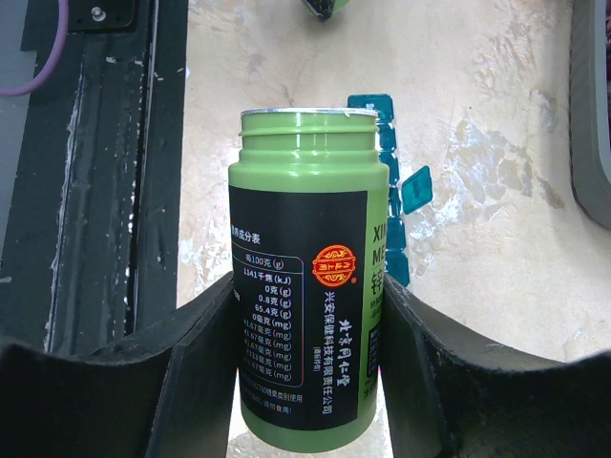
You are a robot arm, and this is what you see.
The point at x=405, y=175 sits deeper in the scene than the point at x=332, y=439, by 22.1 cm.
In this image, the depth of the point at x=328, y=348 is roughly 10.6 cm.
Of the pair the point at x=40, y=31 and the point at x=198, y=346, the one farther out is the point at x=40, y=31.
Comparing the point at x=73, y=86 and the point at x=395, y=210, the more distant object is the point at x=73, y=86.
